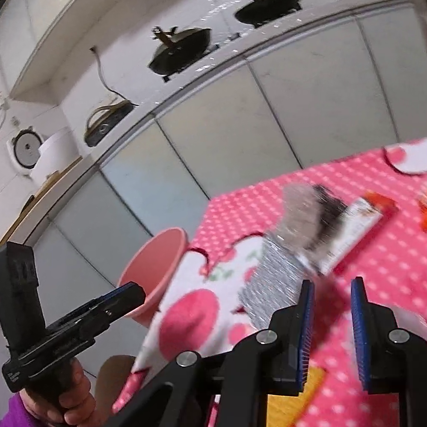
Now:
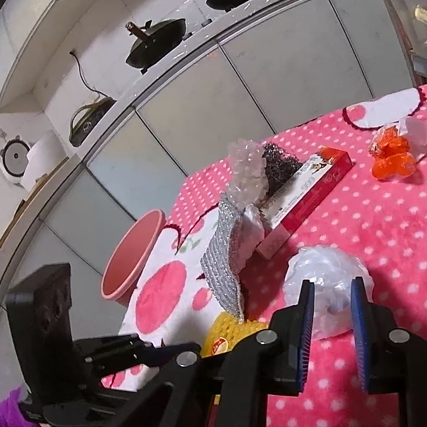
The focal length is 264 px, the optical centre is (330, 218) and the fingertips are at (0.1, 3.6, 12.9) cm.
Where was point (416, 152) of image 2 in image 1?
out of view
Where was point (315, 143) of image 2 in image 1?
[355, 183]
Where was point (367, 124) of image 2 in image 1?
[408, 169]
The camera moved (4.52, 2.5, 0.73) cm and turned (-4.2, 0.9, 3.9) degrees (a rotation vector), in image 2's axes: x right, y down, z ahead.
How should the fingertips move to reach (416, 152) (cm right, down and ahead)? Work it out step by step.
Same point in image 1: out of view, so can't triangulate
Depth by eye ≈ 23.7 cm
Right of the camera ≈ 8.2 cm
Down from the camera ≈ -6.3 cm
Offset = (right, down, depth) - fingertips = (8.2, -6.3, 23.7) - (0.1, 3.6, 12.9) = (8.1, -9.9, 10.8) cm
Is that point where the fingertips would close? no
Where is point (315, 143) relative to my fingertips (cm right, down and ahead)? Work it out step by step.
Same point in image 1: (355, 183)
Lens distortion: small
Corrected for the turn = (355, 183) rotated by (4.2, -0.9, -3.9) degrees = (348, 162)
Disparity in x = 348 - 315 = 33 px
Pixels from centre = 348 - 330 = 18 px
Depth = (focal length × move right - pixels from centre × move ahead) / disparity = (264 × 4.52 - 18 × 0.73) / 33 = (1193.28 - 13.14) / 33 = 1180.14 / 33 = 35.8 cm
Right of the camera ≈ -2.2 cm
Down from the camera ≈ -10.4 cm
Offset = (right, down, depth) - fingertips = (-2.2, -10.4, 35.8) - (0.1, 3.6, 12.9) = (-2.3, -14.0, 22.9) cm
Is that point where the fingertips would close? no
